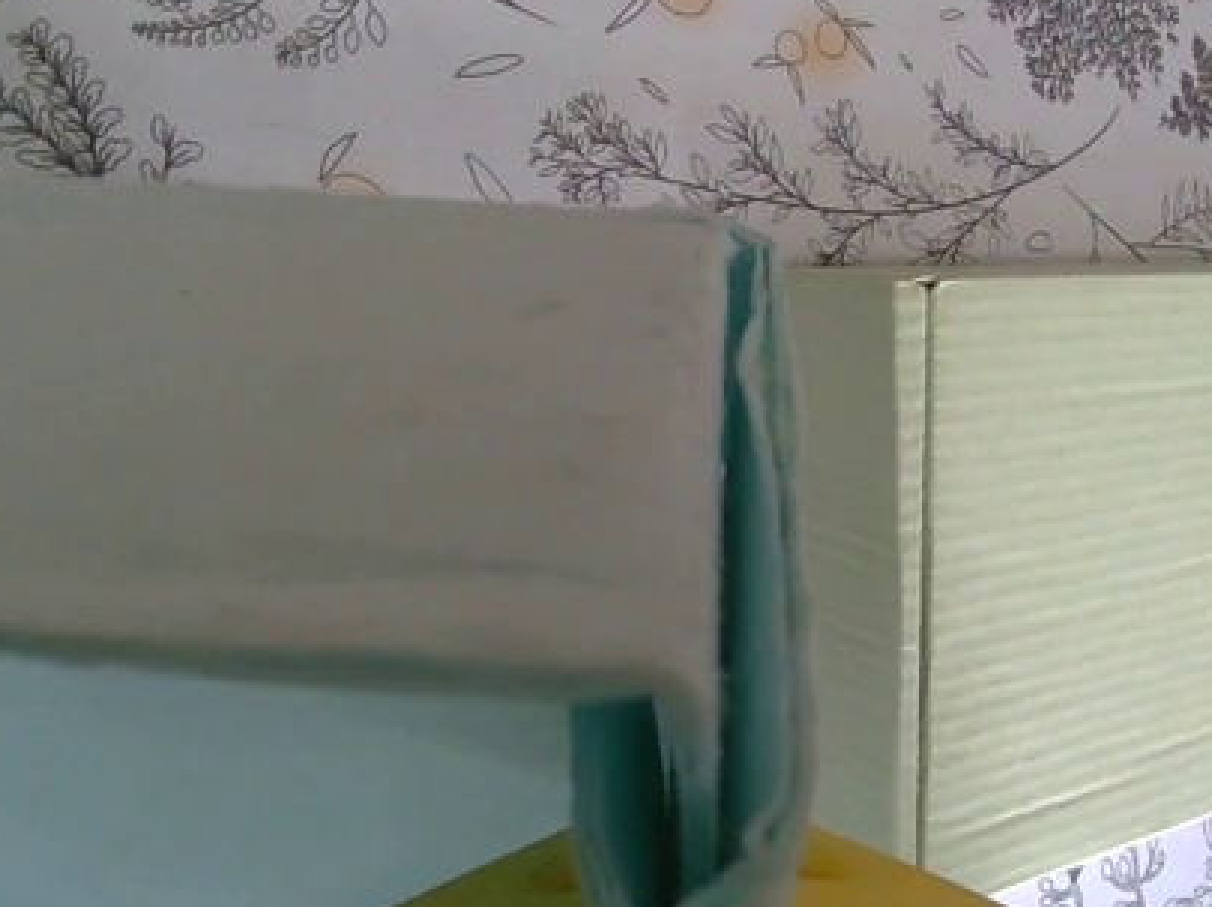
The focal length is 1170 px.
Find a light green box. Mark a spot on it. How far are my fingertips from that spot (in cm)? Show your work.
Where the fingertips would meet: at (675, 878), depth: about 9.3 cm
Light green box: at (1126, 510), depth: about 19.4 cm
Forward = object depth - fingertip depth = 19.4 - 9.3 = 10.1 cm
Right of the fingertips: about 7.6 cm
Down from the fingertips: about -2.3 cm
Total distance = sqrt(forward^2 + right^2 + down^2) = sqrt(10.1^2 + 7.6^2 + (-2.3)^2) = 12.8 cm
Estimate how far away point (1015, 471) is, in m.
0.180
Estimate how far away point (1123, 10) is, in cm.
24.0
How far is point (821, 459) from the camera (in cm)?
18.7
